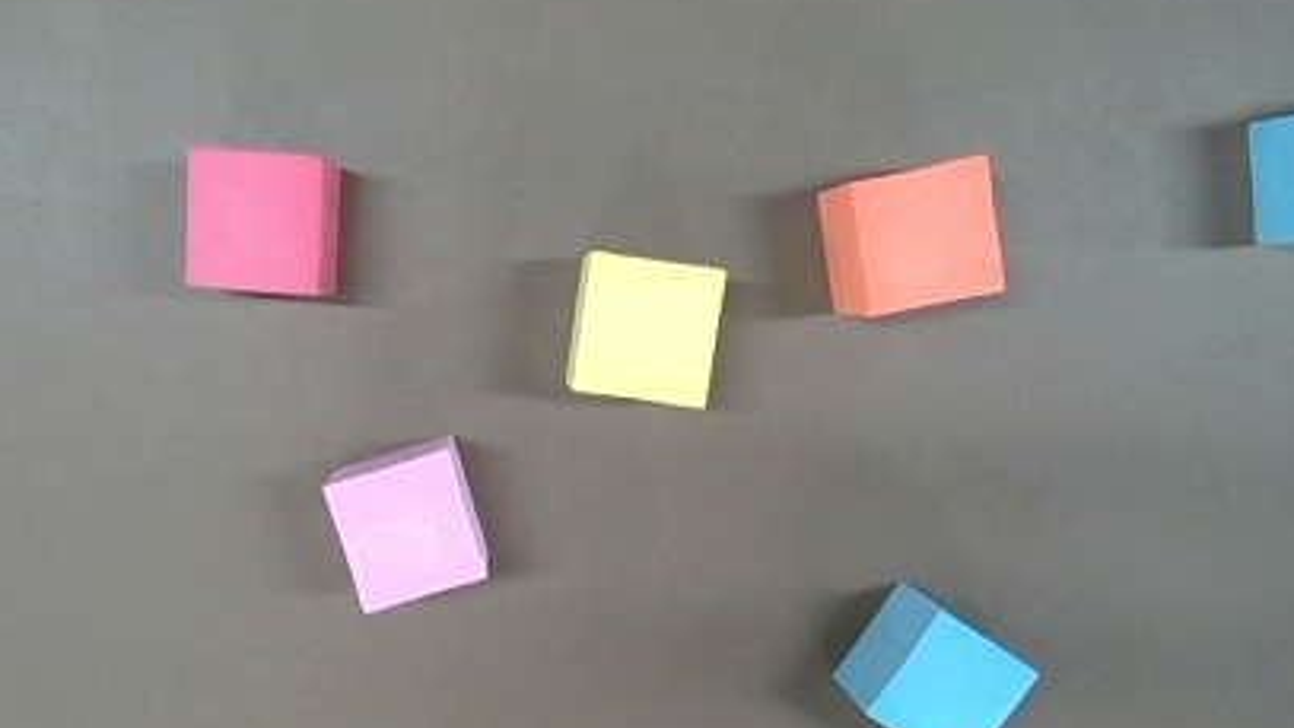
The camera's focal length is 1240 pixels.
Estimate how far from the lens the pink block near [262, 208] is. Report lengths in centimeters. 53.6 centimeters
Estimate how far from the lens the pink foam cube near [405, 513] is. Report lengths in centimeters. 56.3 centimeters
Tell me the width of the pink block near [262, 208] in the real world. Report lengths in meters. 0.065 meters
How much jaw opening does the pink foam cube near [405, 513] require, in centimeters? 6.1 centimeters
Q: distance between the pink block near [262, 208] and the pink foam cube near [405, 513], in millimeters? 148 millimeters
